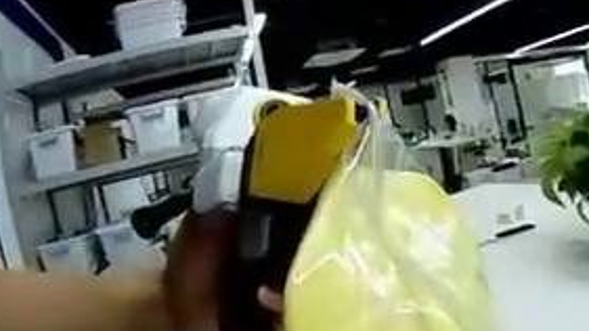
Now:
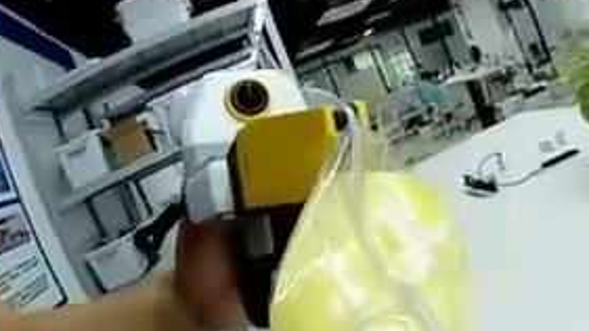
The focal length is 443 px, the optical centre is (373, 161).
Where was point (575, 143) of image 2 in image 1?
[532, 218]
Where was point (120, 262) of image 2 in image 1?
[71, 261]
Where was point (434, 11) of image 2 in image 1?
[420, 73]
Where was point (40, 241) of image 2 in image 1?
out of view
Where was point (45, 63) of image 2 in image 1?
[35, 49]
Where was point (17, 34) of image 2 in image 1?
[15, 13]
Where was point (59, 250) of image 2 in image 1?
[13, 235]
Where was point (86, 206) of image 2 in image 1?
[47, 199]
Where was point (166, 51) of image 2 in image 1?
[153, 63]
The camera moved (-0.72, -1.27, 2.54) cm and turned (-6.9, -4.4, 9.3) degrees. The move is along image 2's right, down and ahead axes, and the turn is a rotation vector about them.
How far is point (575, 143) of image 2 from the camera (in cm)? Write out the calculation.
Match in image 1: (532, 218)
Lens distortion: too large to triangulate
Estimated depth ≈ 119.6 cm
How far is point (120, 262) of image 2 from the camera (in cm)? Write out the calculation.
Match in image 1: (71, 261)
Lens distortion: too large to triangulate
Estimated depth ≈ 200.5 cm
